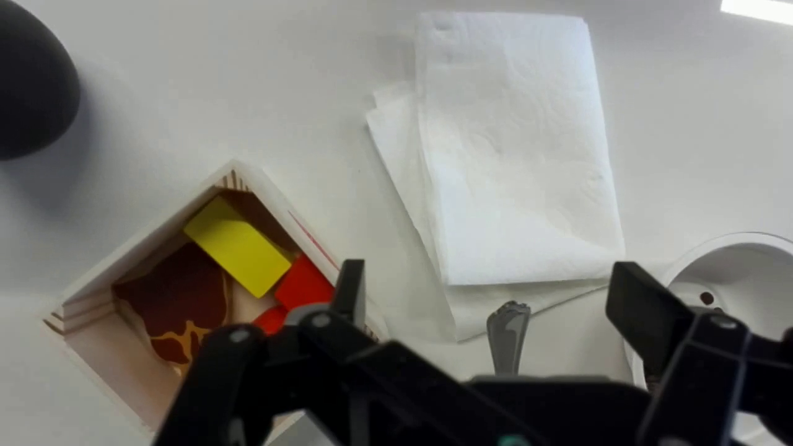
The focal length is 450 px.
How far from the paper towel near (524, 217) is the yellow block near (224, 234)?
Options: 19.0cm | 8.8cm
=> 19.0cm
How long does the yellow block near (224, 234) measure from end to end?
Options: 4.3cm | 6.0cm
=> 6.0cm
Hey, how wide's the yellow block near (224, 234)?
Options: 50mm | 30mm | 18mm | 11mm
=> 30mm
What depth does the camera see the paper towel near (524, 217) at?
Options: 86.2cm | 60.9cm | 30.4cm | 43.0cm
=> 30.4cm
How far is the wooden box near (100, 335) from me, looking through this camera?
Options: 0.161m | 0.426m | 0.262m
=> 0.262m
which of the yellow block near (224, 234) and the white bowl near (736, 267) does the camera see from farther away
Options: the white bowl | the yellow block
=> the white bowl
